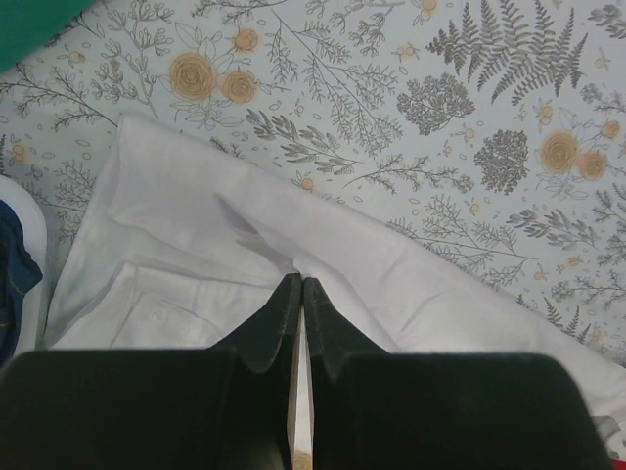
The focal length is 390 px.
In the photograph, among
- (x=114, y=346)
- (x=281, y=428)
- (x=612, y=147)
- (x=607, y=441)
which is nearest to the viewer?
(x=281, y=428)

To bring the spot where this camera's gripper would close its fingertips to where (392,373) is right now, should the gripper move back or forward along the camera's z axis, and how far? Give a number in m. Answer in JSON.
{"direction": "back", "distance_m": 0.117}

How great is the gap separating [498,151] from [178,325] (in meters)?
0.355

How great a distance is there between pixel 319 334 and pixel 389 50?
32.8 centimetres

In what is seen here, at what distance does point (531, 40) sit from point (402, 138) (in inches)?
5.96

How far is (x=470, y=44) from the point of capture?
1.148 ft

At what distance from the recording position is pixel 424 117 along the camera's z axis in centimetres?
35.8

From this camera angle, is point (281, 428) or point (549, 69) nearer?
point (281, 428)

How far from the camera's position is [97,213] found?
34.3cm

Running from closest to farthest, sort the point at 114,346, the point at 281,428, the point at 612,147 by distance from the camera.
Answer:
the point at 281,428 < the point at 114,346 < the point at 612,147

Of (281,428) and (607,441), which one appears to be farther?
(607,441)

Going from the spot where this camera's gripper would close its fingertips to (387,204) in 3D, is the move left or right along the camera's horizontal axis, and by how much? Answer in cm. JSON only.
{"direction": "right", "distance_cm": 8.1}

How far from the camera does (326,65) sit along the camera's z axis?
0.340 metres

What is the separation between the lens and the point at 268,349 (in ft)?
0.256

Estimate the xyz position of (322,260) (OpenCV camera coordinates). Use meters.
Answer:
(0.016, 0.022, 0.373)

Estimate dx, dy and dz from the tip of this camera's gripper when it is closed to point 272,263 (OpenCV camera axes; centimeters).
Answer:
(-3.0, 0.6, 22.1)

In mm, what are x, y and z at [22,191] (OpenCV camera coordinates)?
(-179, -30, 239)

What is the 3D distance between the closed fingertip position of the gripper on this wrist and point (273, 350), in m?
0.072

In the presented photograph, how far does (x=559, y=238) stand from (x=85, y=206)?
469mm

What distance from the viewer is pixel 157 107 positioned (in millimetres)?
333

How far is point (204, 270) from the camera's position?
36.5 centimetres

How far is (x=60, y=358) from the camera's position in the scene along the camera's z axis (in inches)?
1.32

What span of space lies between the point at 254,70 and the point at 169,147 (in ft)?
0.332

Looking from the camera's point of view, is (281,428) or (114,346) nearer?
(281,428)

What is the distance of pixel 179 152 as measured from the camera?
1.119ft

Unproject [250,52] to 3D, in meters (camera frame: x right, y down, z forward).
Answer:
(-0.047, -0.162, 0.332)

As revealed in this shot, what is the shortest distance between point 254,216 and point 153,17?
0.189 m
